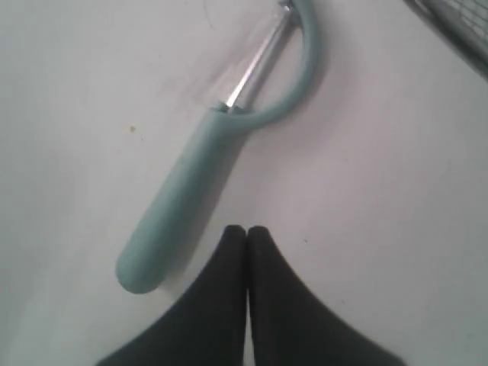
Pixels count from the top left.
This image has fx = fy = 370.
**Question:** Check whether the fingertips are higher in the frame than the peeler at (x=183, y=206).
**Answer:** No.

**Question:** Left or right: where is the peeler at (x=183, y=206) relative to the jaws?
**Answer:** For the peeler at (x=183, y=206), it's left.

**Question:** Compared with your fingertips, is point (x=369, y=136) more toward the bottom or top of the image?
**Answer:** Point (x=369, y=136) is closer to the top edge than the fingertips.

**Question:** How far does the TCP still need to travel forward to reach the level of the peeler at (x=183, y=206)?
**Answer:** It's 2.4 in.

